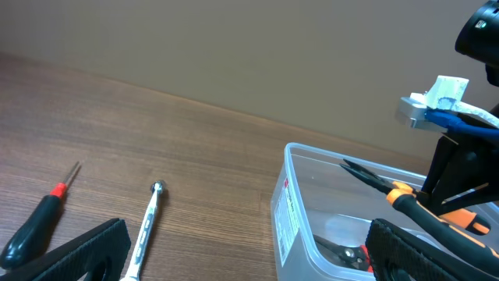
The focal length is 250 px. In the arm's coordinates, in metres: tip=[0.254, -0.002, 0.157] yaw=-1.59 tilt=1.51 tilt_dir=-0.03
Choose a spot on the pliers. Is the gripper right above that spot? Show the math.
Pliers: pixel (479, 254)
Where the gripper would land: below the picture
Error right in the picture ~ 0.197 m
Error up in the picture ~ 0.060 m
Picture right, in the arm's axes = (cos(yaw), sin(yaw)) = (cos(-1.59), sin(-1.59)) = (-0.019, -1.000)
Picture up, in the arm's axes = (-sin(yaw), cos(yaw)) = (1.000, -0.019)
Move = error right * picture right + error up * picture up = 0.197 * (-0.019, -1.000) + 0.060 * (1.000, -0.019) = (0.056, -0.198) m
Target = tip + move = (0.254, -0.002) + (0.056, -0.198) = (0.310, -0.200) m
Length of the move = sqrt(0.056**2 + (-0.198)**2) = 0.206 m
Lined up (within 0.02 m)? 0.206 >= 0.02, so no
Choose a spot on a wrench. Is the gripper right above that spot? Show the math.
Wrench: pixel (158, 186)
Where the gripper would land: below the picture
Error right in the picture ~ -0.072 m
Error up in the picture ~ 0.178 m
Picture right, in the arm's axes = (cos(yaw), sin(yaw)) = (cos(-1.59), sin(-1.59)) = (-0.019, -1.000)
Picture up, in the arm's axes = (-sin(yaw), cos(yaw)) = (1.000, -0.019)
Move = error right * picture right + error up * picture up = -0.072 * (-0.019, -1.000) + 0.178 * (1.000, -0.019) = (0.179, 0.069) m
Target = tip + move = (0.254, -0.002) + (0.179, 0.069) = (0.433, 0.067) m
Length of the move = sqrt(0.179**2 + 0.069**2) = 0.192 m
Lined up (within 0.02 m)? 0.192 >= 0.02, so no
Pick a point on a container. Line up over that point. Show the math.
Container: pixel (326, 205)
Where the gripper would land: below the picture
Error right in the picture ~ 0.167 m
Error up in the picture ~ 0.220 m
Picture right, in the arm's axes = (cos(yaw), sin(yaw)) = (cos(-1.59), sin(-1.59)) = (-0.019, -1.000)
Picture up, in the arm's axes = (-sin(yaw), cos(yaw)) = (1.000, -0.019)
Move = error right * picture right + error up * picture up = 0.167 * (-0.019, -1.000) + 0.220 * (1.000, -0.019) = (0.217, -0.171) m
Target = tip + move = (0.254, -0.002) + (0.217, -0.171) = (0.471, -0.173) m
Length of the move = sqrt(0.217**2 + (-0.171)**2) = 0.276 m
Lined up before moving (within 0.02 m)? 0.276 >= 0.02, so no
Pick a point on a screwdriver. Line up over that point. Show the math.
Screwdriver: pixel (28, 242)
Where the gripper would land: below the picture
Error right in the picture ~ -0.155 m
Error up in the picture ~ 0.079 m
Picture right, in the arm's axes = (cos(yaw), sin(yaw)) = (cos(-1.59), sin(-1.59)) = (-0.019, -1.000)
Picture up, in the arm's axes = (-sin(yaw), cos(yaw)) = (1.000, -0.019)
Move = error right * picture right + error up * picture up = -0.155 * (-0.019, -1.000) + 0.079 * (1.000, -0.019) = (0.082, 0.153) m
Target = tip + move = (0.254, -0.002) + (0.082, 0.153) = (0.336, 0.151) m
Length of the move = sqrt(0.082**2 + 0.153**2) = 0.174 m
Lined up before moving (within 0.02 m)? 0.174 >= 0.02, so no
